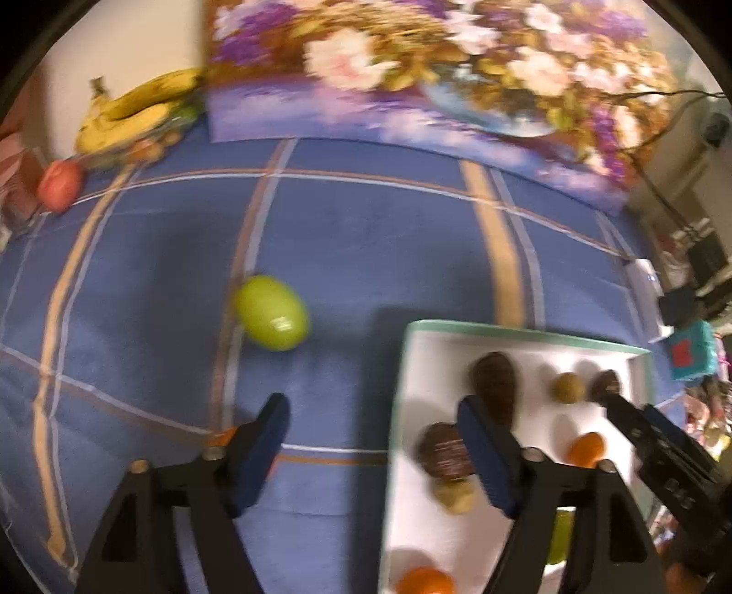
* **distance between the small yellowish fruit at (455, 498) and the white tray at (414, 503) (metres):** 0.028
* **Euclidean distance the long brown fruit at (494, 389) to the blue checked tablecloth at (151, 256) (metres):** 0.279
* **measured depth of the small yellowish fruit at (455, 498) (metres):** 0.136
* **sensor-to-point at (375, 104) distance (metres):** 0.220
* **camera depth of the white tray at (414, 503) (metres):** 0.149
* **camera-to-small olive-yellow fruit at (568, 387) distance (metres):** 0.170
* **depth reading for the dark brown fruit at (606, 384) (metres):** 0.170
